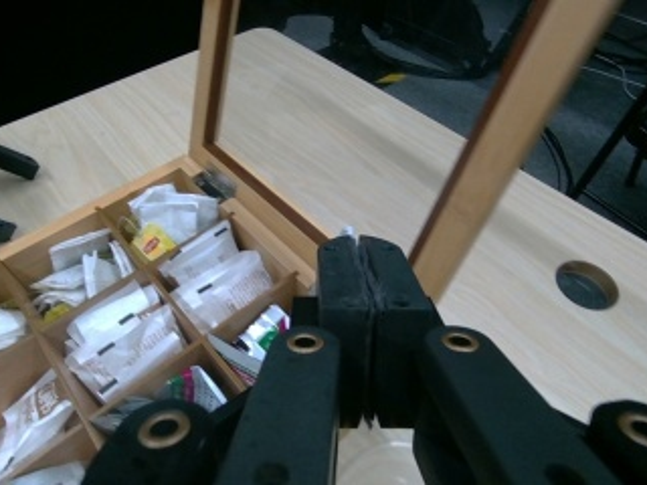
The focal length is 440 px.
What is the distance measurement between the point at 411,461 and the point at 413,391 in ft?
0.76

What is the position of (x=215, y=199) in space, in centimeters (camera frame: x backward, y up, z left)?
(-32.1, 3.2, 7.9)

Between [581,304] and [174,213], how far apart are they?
328mm

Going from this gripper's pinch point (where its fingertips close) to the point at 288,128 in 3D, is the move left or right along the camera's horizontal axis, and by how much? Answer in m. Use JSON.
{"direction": "left", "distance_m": 0.031}

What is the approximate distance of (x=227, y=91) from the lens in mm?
320

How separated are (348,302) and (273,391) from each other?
0.086 feet

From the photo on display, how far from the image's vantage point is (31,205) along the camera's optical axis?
0.42 meters

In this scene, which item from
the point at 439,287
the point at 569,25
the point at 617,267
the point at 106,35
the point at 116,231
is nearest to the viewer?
the point at 569,25

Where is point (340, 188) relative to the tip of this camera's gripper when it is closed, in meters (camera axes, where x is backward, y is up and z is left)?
(-0.164, 0.040, -0.004)

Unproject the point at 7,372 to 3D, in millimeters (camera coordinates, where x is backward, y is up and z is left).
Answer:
(-252, -76, 185)

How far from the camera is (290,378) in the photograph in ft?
0.21

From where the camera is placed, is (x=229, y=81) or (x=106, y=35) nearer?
(x=229, y=81)

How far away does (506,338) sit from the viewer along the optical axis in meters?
0.34

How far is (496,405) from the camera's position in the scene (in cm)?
5.8

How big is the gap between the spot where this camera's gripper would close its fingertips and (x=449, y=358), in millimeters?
47

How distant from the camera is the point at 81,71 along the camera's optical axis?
2.016 feet

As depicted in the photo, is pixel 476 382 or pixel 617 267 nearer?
pixel 476 382

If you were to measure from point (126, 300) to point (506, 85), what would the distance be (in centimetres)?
24.5

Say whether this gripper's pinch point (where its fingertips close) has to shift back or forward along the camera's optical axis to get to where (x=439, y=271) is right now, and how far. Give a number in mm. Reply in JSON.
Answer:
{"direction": "forward", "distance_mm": 108}

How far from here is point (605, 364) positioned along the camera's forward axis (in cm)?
32.3

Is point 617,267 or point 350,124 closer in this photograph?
point 350,124

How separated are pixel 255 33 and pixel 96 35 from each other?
17.30 inches

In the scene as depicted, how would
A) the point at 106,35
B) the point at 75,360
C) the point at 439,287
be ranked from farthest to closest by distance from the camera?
the point at 106,35
the point at 75,360
the point at 439,287

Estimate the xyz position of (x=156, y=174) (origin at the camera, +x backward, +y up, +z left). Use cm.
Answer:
(-33.6, 5.2, 12.8)

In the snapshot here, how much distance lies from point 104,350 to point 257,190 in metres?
0.14

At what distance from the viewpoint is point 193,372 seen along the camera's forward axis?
9.37 inches

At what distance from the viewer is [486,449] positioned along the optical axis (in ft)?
0.17
